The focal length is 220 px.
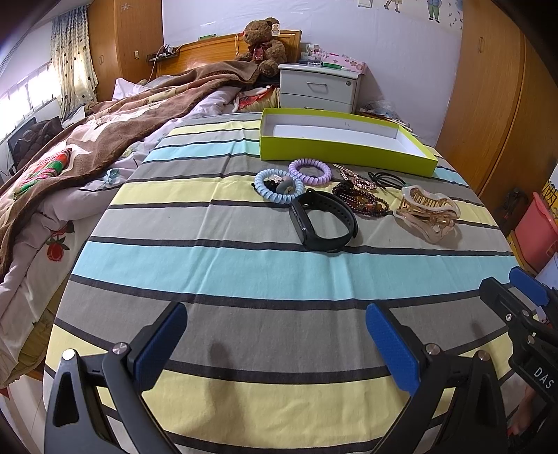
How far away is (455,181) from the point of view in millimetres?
278

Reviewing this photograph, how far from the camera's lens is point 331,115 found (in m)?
0.346

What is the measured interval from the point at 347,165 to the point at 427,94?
1393 millimetres

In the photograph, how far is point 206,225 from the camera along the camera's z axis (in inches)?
7.55

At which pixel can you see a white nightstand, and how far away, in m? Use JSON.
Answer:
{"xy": [318, 87], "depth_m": 0.850}

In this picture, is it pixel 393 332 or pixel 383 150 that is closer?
pixel 393 332

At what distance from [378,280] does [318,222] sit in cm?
7.7

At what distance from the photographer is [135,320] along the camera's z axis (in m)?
0.129

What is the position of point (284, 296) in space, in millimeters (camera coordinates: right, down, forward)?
(6, 40, 150)

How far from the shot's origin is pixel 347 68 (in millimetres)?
875

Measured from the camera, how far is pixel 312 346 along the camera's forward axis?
126mm

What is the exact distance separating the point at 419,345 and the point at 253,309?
107 millimetres

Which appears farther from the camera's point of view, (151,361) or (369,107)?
(369,107)

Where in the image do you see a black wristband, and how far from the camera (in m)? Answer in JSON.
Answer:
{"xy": [324, 220], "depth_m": 0.201}

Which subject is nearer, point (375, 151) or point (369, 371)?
point (369, 371)

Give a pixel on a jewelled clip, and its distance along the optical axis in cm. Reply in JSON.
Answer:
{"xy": [355, 178], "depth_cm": 24.7}

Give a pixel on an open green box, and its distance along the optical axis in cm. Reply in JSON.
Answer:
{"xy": [343, 150], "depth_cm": 25.2}

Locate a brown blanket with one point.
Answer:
(105, 133)

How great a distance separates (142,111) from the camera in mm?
735

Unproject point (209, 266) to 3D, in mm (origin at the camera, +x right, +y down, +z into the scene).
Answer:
(-53, 20, 164)

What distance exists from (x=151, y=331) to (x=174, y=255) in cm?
10.0

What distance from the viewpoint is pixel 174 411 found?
0.091m

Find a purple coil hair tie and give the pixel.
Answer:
(310,171)
